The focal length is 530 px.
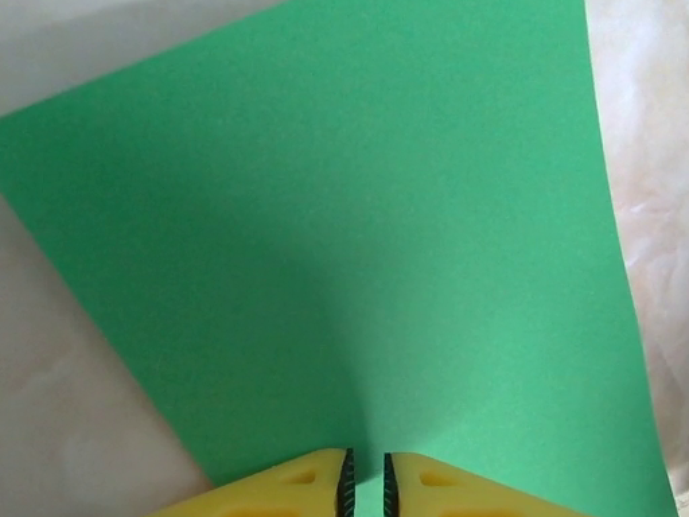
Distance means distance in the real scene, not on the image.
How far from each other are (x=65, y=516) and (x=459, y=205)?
0.076 m

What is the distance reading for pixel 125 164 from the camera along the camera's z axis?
66 millimetres

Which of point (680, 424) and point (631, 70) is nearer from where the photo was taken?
point (631, 70)

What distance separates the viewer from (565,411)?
119 mm

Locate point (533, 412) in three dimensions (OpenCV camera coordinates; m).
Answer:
(0.042, 0.034, 0.113)

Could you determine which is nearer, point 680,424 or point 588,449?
point 588,449

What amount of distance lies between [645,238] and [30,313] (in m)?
0.123

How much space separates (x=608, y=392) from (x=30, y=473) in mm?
120

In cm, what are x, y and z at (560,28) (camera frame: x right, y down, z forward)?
(3.8, -4.1, 9.3)

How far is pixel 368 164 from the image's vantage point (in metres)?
0.082

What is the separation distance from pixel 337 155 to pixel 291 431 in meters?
0.044

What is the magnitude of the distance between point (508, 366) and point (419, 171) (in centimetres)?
4.7

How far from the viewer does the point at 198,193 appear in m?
0.071

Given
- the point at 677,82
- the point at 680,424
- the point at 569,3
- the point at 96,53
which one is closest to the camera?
the point at 96,53

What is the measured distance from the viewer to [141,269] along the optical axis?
0.070 meters

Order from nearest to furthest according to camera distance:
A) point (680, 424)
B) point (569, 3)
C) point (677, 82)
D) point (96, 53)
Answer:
point (96, 53), point (569, 3), point (677, 82), point (680, 424)

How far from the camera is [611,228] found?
0.371ft

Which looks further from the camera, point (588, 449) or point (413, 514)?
point (588, 449)

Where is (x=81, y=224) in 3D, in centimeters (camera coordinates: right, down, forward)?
(-3.2, -0.4, 6.5)

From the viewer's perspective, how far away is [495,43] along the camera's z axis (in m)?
0.088

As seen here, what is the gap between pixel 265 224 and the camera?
76mm

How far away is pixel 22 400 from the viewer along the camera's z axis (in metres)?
0.066
